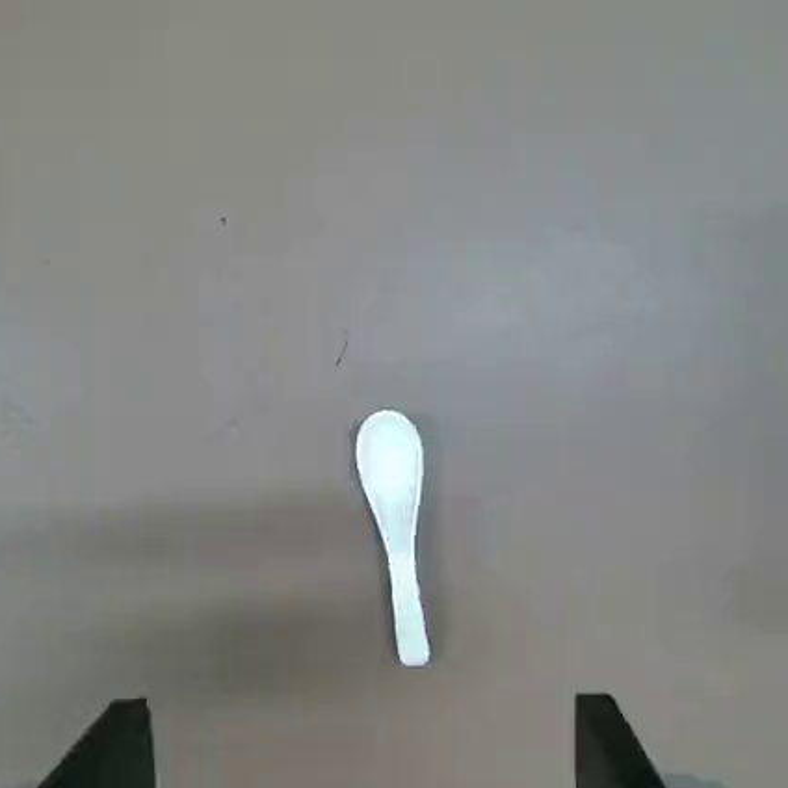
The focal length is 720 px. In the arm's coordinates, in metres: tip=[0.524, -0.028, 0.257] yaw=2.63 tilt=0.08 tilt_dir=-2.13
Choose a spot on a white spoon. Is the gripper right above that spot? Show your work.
White spoon: pixel (389, 437)
Where the gripper would land: (394, 531)
Offset right in the picture: about -0.002 m
Offset up in the picture: about 0.051 m
Picture right, in the arm's axes = (cos(yaw), sin(yaw)) = (cos(2.63), sin(2.63)) = (-0.872, 0.490)
Picture up, in the arm's axes = (-sin(yaw), cos(yaw)) = (-0.490, -0.872)
Move = offset right * picture right + offset up * picture up = -0.002 * (-0.872, 0.490) + 0.051 * (-0.490, -0.872) = (-0.023, -0.045) m
New position = tip + move = (0.524, -0.028) + (-0.023, -0.045) = (0.501, -0.073) m
Distance to move = sqrt((-0.023)^2 + (-0.045)^2) = 0.051 m
Lined up (within 0.02 m)? 0.051 >= 0.02, so no
